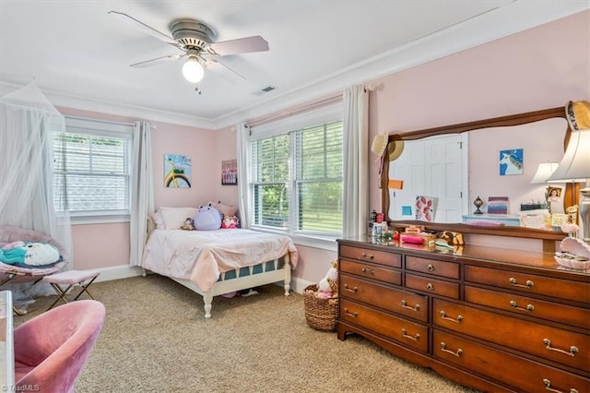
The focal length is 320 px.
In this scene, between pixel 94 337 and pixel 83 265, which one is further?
pixel 83 265

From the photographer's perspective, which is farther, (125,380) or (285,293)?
(285,293)

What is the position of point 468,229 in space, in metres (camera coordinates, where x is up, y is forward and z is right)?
(-0.25, 2.41, 1.32)

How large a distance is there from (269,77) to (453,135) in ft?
6.46

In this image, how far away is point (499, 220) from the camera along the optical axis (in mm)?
2270

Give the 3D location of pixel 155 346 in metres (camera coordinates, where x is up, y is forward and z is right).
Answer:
(-1.21, 2.55, -1.13)

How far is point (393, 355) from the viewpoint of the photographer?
2371 mm

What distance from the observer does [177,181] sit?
5.07m

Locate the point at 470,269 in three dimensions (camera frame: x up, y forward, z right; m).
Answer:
(-0.44, 1.91, 1.06)

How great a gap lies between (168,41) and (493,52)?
2.41m

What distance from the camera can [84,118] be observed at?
426 cm

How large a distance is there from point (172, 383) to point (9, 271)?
2231mm

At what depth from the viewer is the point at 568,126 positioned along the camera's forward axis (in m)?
1.98

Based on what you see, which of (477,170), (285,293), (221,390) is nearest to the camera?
(221,390)

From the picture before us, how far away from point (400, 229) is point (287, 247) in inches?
56.2

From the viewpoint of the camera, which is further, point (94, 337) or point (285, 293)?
point (285, 293)

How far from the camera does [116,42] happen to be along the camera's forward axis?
2625 millimetres

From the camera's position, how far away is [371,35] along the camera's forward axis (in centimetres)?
255

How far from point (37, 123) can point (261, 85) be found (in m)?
2.47

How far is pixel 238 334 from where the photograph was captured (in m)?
2.75

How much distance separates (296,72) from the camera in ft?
10.8

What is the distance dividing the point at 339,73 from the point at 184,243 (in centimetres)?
247

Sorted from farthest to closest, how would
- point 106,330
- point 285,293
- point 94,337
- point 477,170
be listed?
point 285,293 > point 106,330 > point 477,170 > point 94,337
